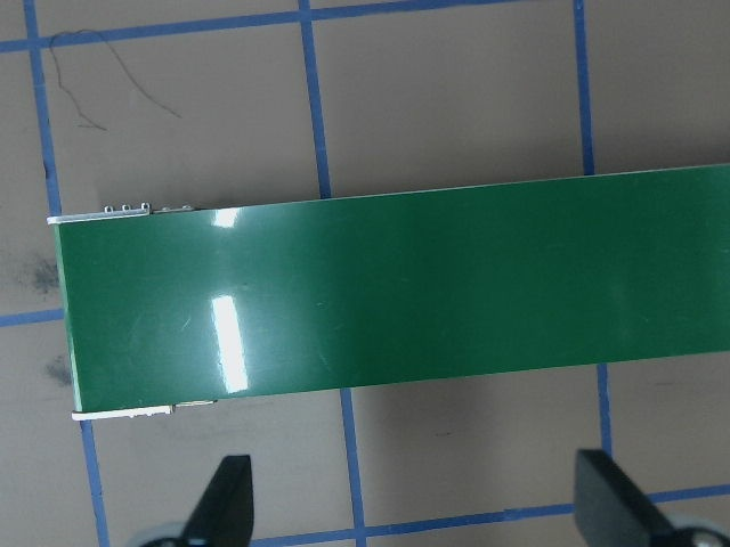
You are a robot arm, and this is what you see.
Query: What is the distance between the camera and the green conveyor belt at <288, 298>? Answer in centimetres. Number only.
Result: 41.3
